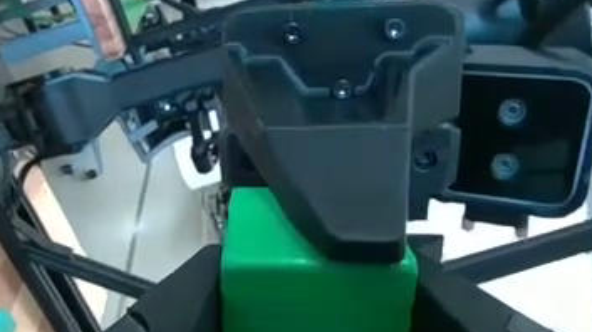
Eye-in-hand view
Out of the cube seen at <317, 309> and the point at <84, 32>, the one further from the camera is the point at <84, 32>.
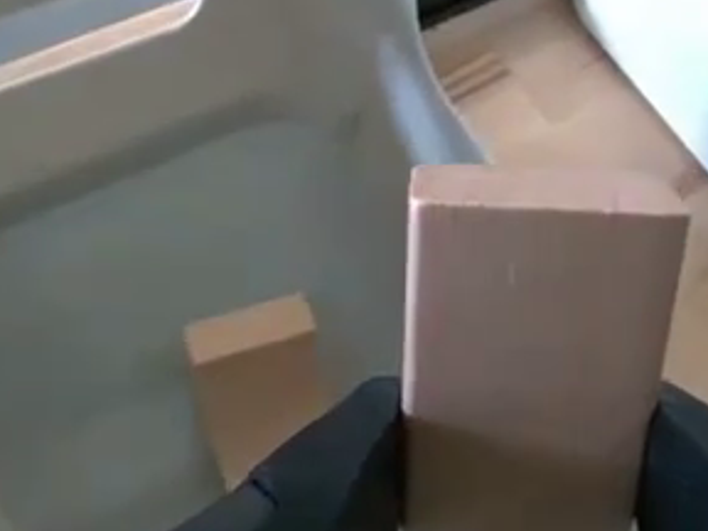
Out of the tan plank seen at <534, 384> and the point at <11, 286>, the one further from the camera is the point at <11, 286>.
